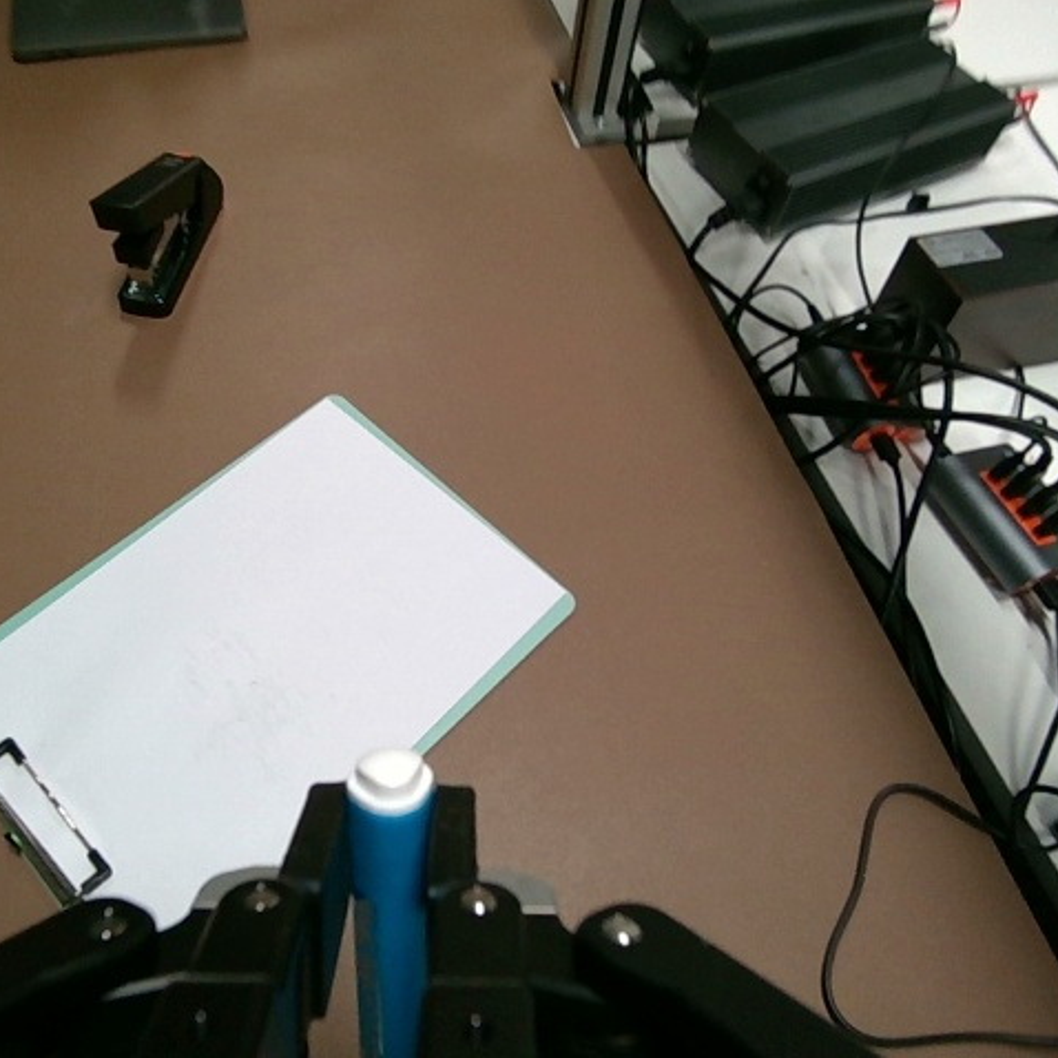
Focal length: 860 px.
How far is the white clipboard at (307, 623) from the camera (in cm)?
47.0
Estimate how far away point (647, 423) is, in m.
0.584
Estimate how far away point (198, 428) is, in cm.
56.6
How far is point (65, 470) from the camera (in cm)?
54.5
